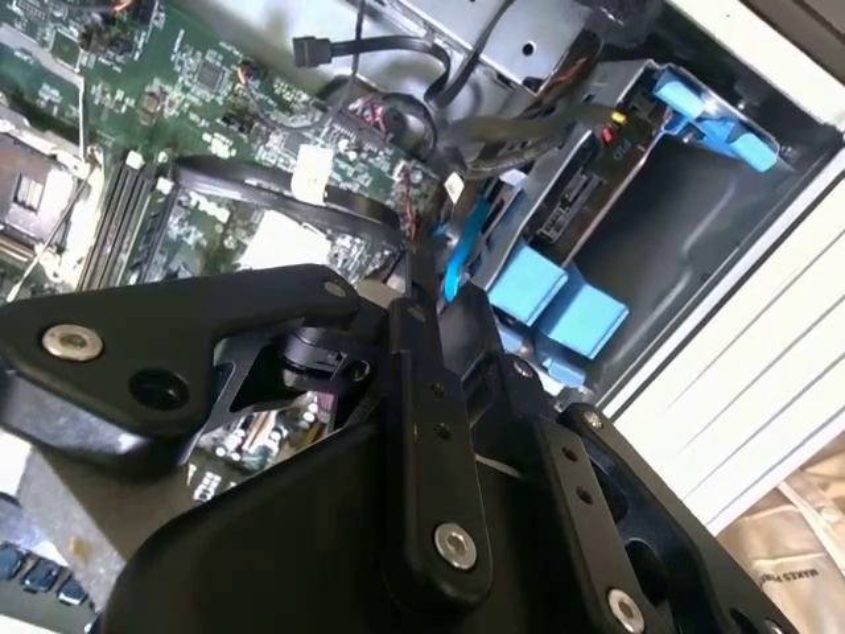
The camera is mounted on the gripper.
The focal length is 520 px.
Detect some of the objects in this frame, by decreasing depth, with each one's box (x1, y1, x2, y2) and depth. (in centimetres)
- black cable: [243, 0, 366, 132]; 30.2 cm
- green motherboard: [0, 0, 441, 284]; 29.8 cm
- black cable: [372, 92, 438, 161]; 29.4 cm
- black cable: [331, 36, 452, 103]; 27.3 cm
- blue cable: [444, 198, 491, 302]; 24.3 cm
- black cable: [432, 0, 516, 108]; 22.7 cm
- black cable: [172, 156, 403, 246]; 18.0 cm

